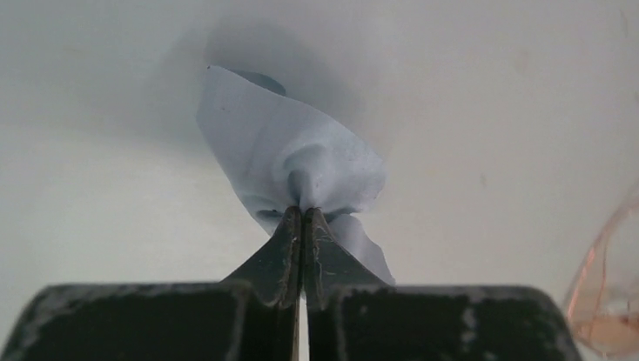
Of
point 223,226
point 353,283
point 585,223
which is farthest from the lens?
point 585,223

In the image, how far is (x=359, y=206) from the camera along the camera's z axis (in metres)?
0.162

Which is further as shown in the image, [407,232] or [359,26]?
[407,232]

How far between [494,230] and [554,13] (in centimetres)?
13.4

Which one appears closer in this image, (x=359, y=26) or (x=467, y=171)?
(x=359, y=26)

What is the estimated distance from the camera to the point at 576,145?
0.242 metres

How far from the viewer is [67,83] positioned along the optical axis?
13.2 centimetres

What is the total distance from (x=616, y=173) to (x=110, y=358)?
33.0 centimetres

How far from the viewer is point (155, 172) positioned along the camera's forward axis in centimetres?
15.8

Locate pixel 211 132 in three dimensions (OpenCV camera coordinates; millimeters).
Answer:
(-44, -19, 149)

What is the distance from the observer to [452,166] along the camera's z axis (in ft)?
0.700

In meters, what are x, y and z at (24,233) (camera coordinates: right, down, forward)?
(-0.123, 0.022, 0.151)

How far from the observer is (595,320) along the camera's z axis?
1.142 feet

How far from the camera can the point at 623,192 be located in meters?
0.282

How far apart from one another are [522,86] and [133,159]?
0.200 meters

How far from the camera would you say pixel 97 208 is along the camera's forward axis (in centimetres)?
15.7

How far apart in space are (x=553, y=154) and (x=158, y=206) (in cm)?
23.2

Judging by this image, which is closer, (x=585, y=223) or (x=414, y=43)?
(x=414, y=43)

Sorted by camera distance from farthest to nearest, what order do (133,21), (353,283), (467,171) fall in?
(467,171)
(133,21)
(353,283)

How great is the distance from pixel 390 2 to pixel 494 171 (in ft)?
0.402

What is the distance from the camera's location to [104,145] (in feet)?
0.480

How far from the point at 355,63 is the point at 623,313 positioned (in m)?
0.392

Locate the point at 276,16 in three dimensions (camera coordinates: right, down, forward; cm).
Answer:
(-1.7, -6.6, 14.7)
